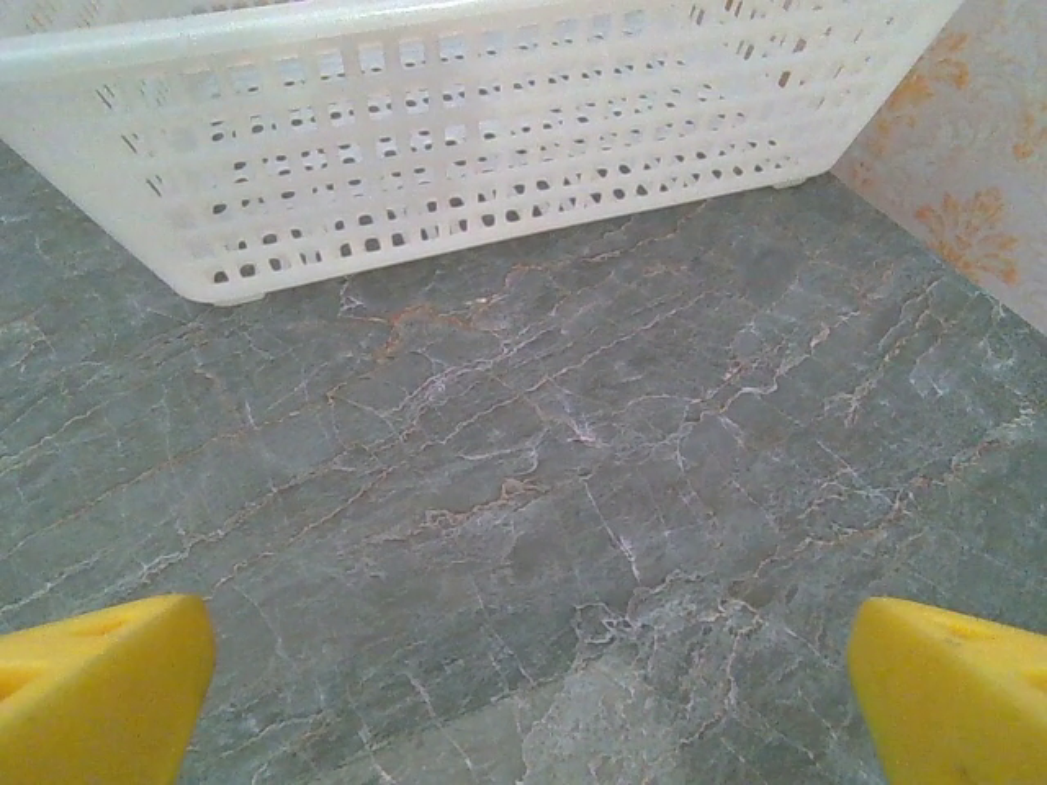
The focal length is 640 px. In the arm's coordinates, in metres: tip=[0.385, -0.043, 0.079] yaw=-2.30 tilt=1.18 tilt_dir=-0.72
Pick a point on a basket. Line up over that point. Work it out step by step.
Basket: pixel (259, 146)
Going straight down, the gripper lands at: (544, 738)
Error right in the picture ≈ -0.073 m
Error up in the picture ≈ 0.129 m
Picture right, in the arm's axes = (cos(yaw), sin(yaw)) = (cos(-2.30), sin(-2.30)) = (-0.666, -0.746)
Picture up, in the arm's axes = (-sin(yaw), cos(yaw)) = (0.746, -0.666)
Move = error right × picture right + error up × picture up = -0.073 × (-0.666, -0.746) + 0.129 × (0.746, -0.666) = (0.145, -0.031) m
Goal = tip + move = (0.385, -0.043) + (0.145, -0.031) = (0.530, -0.074) m
Length of the move = √(0.145² + (-0.031)²) = 0.148 m
Lined up before moving (within 0.02 m)? 0.148 ≥ 0.02, so no
